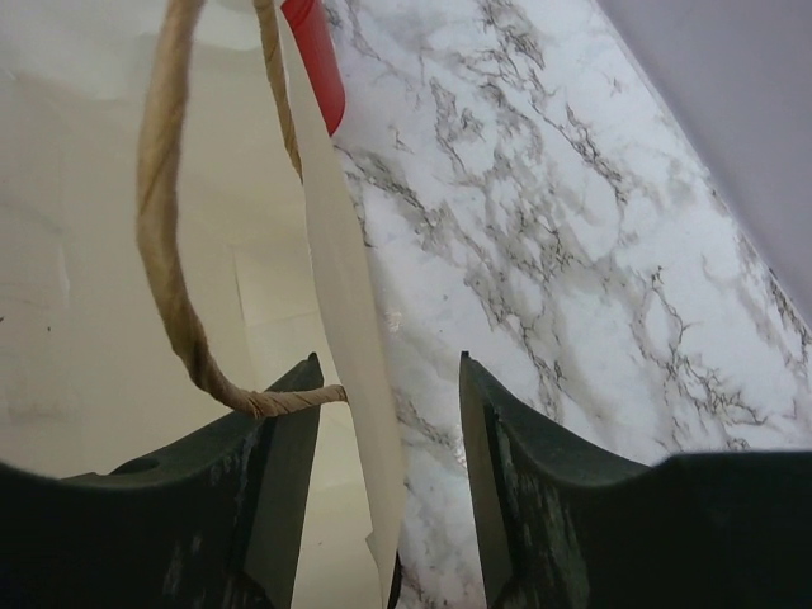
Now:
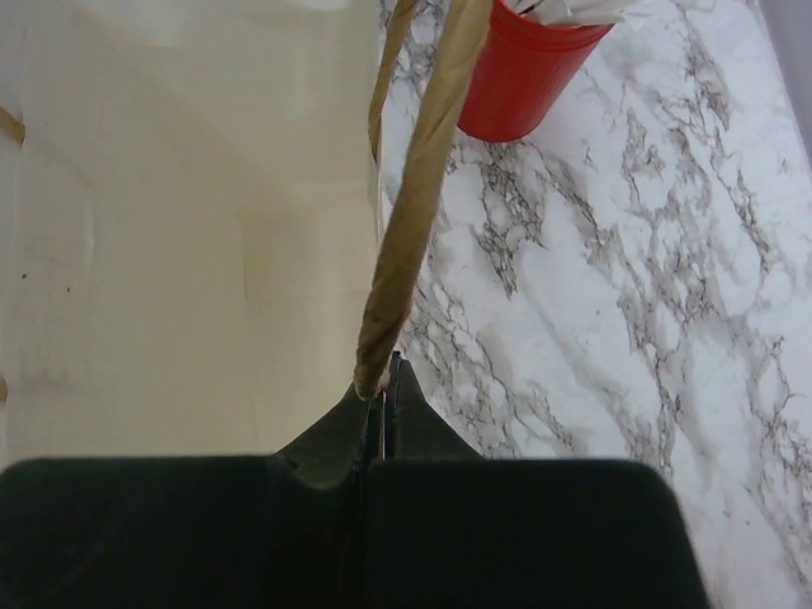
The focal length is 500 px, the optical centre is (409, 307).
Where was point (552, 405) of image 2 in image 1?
[418, 407]
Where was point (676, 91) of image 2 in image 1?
[478, 46]
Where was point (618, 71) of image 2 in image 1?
[411, 45]
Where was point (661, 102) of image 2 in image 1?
[464, 61]
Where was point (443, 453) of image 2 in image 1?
on the gripper
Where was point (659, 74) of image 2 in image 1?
[455, 34]
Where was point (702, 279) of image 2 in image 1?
[553, 231]
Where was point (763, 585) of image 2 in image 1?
hidden
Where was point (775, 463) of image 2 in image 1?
[686, 406]
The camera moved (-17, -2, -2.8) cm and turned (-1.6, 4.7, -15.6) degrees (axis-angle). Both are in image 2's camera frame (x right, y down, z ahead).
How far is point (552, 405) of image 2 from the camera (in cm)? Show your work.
In image 1: (418, 407)
Lens distortion: small
Without the rotation = (418, 407) rotated by (1.6, -4.7, 15.6) degrees = (352, 386)
Shift in x = 352 − 552 = -200 px
Pixels from centre = 352 − 409 = -57 px
Depth = (focal length × move right − pixels from centre × move ahead) / shift = (500 × (-17) − (-57) × (-2.8)) / (-200) = (-8500 − 159.6) / (-200) = -8659.6 / (-200) = 43.3 cm
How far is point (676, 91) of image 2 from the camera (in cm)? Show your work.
In image 1: (478, 46)
Lens distortion: small
Without the rotation = (478, 46) rotated by (1.6, -4.7, 15.6) degrees = (507, 55)
Shift in x = 507 − 676 = -169 px
Pixels from centre = 507 − 409 = 98 px
Depth = (focal length × move right − pixels from centre × move ahead) / shift = (500 × (-17) − 98 × (-2.8)) / (-169) = (-8500 − (-274.4)) / (-169) = -8225.6 / (-169) = 48.7 cm
